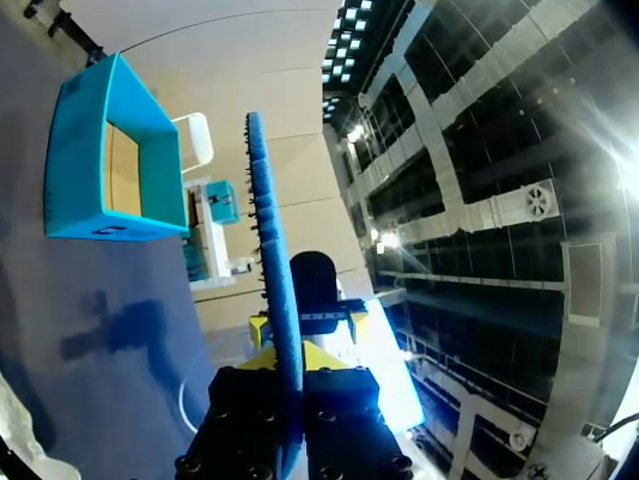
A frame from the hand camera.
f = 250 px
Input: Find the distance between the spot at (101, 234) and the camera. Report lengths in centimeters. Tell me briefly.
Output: Relative to the camera, the spot at (101, 234) sits at a depth of 32.4 centimeters.
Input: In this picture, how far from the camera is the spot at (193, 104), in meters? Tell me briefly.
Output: From where the picture was taken, the spot at (193, 104) is about 2.045 meters away.
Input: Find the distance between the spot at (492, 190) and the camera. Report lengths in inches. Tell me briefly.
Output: Relative to the camera, the spot at (492, 190) sits at a depth of 148.2 inches.
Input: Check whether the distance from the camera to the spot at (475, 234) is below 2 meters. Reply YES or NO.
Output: NO
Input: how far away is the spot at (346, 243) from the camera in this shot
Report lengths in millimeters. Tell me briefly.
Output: From the lens, the spot at (346, 243) is about 2374 millimeters away.
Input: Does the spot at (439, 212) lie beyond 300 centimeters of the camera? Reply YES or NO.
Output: YES
